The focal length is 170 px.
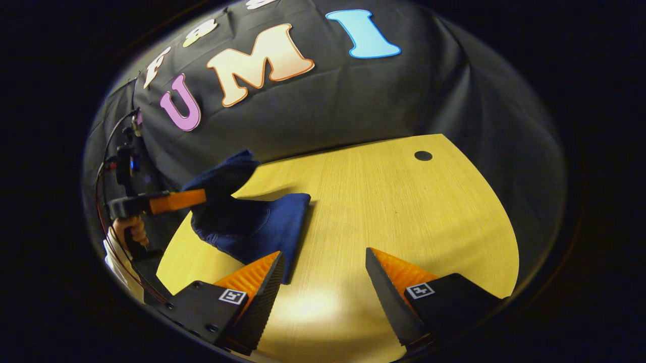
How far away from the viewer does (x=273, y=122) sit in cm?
53.1

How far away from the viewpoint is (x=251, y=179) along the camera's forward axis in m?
0.64

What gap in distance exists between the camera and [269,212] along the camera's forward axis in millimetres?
401

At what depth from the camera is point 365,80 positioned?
39.4 centimetres

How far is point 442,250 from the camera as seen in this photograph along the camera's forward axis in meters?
0.21

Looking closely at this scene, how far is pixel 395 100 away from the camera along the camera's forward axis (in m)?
0.43

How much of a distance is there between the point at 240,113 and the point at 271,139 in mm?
176

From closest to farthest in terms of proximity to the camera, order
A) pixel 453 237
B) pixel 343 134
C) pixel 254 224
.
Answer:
pixel 453 237, pixel 254 224, pixel 343 134

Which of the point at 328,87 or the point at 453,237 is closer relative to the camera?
the point at 453,237

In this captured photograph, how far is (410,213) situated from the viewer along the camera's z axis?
0.991 feet

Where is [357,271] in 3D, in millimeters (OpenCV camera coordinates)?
(60, 174, 246)

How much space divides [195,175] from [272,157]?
1.852ft

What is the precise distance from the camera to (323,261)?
283 millimetres

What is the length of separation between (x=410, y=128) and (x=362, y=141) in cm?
19.9

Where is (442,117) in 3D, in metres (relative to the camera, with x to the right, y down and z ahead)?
(0.452, -0.295, 0.434)

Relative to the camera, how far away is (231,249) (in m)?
0.31

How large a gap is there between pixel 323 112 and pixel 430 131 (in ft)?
1.37

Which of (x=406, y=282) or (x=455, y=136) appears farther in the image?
(x=455, y=136)

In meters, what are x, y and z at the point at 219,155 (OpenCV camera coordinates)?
(-0.500, -0.164, 0.648)

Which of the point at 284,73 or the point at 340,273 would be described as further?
the point at 284,73

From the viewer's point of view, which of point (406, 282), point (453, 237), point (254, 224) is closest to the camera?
point (406, 282)

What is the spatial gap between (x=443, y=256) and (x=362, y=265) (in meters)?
0.15

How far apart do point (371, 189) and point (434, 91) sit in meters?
0.47
